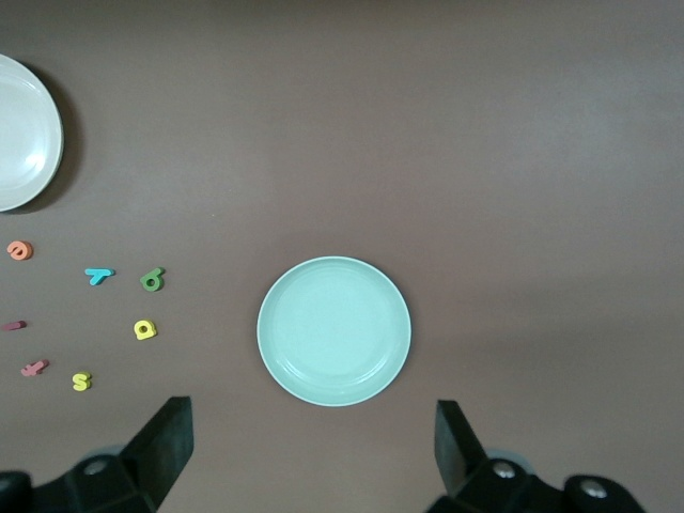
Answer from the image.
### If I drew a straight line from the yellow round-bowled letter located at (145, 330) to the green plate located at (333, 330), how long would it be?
25.9cm

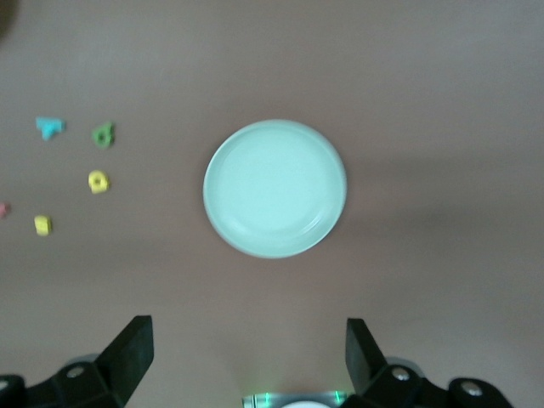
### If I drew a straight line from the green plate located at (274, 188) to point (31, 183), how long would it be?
36.1cm

